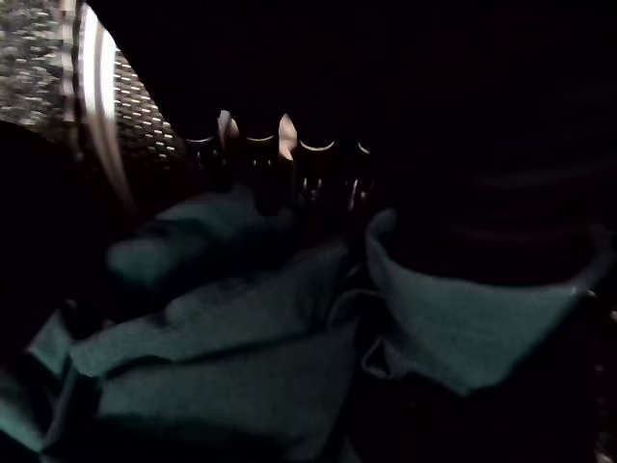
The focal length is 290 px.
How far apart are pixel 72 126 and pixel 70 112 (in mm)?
15

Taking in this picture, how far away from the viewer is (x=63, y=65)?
0.999ft

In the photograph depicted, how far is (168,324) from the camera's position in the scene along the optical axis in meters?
0.09

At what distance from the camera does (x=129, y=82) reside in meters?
0.34

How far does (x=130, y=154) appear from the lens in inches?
12.94

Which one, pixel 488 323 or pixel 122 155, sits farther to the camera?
pixel 122 155

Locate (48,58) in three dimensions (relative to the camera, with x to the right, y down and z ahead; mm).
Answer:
(-280, -191, 303)

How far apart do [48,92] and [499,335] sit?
0.45 metres

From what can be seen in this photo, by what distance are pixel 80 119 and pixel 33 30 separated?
10.8 cm

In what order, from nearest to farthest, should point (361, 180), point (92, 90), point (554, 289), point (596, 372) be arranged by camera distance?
1. point (554, 289)
2. point (361, 180)
3. point (596, 372)
4. point (92, 90)

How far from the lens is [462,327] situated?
0.223 feet

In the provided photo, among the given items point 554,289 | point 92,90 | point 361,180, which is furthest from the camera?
point 92,90

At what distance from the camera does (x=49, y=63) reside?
304 mm

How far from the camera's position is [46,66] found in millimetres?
306

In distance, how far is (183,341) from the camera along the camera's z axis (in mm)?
87

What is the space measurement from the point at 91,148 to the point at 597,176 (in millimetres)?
412

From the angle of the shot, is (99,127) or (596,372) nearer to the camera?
(596,372)

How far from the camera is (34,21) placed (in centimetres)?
30.9

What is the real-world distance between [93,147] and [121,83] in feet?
0.30

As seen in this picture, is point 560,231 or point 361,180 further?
point 361,180

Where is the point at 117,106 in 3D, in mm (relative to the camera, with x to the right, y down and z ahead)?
(-237, -160, 350)

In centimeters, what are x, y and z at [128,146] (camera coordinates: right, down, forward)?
(-22.0, -11.2, 34.6)
